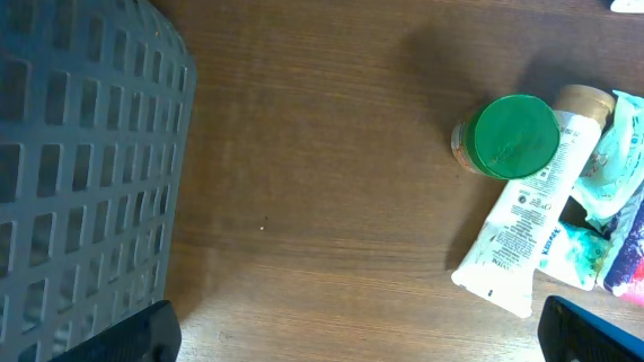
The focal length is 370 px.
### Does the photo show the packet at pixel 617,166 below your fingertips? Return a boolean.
False

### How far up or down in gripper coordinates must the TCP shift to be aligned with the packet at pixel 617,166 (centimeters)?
Down 4.9 cm

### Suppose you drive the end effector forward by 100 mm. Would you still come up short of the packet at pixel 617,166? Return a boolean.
True

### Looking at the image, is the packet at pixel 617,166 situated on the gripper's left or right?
Right

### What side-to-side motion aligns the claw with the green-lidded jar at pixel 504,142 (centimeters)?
Right 10.8 cm

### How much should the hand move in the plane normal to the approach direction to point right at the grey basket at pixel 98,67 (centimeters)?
Left 14.7 cm / up 4.5 cm

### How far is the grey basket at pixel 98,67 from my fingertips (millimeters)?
About 208 mm

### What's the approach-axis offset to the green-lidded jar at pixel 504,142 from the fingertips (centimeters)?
About 19.6 cm

